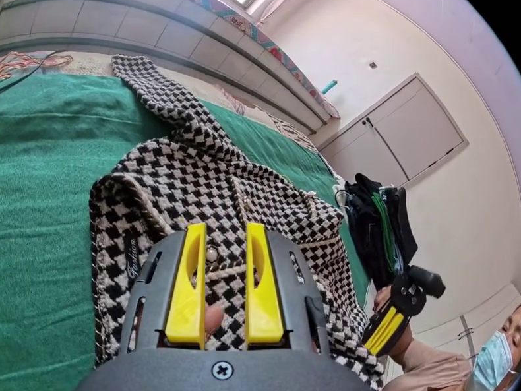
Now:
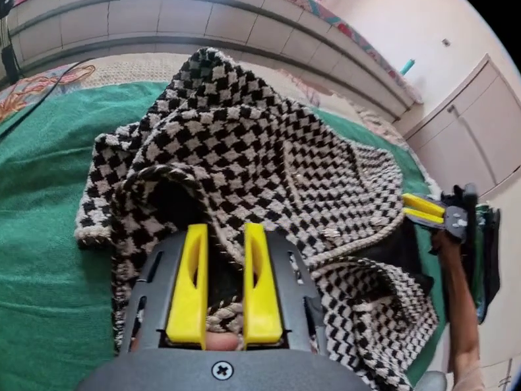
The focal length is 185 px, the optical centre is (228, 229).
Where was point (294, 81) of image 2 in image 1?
[225, 95]
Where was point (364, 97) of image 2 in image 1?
[283, 112]
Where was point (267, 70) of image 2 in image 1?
[205, 85]
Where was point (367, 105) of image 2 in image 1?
[285, 118]
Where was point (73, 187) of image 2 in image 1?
[62, 142]
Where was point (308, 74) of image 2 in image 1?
[237, 91]
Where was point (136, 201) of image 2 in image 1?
moved
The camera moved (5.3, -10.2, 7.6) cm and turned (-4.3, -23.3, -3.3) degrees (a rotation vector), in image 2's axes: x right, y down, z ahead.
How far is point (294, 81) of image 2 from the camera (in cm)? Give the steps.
Same point in image 1: (225, 95)
Lens distortion: too large to triangulate
Depth by eye ≈ 45.0 cm
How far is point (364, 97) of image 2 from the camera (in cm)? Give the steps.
Same point in image 1: (283, 112)
Lens distortion: too large to triangulate
Depth by eye ≈ 106.8 cm
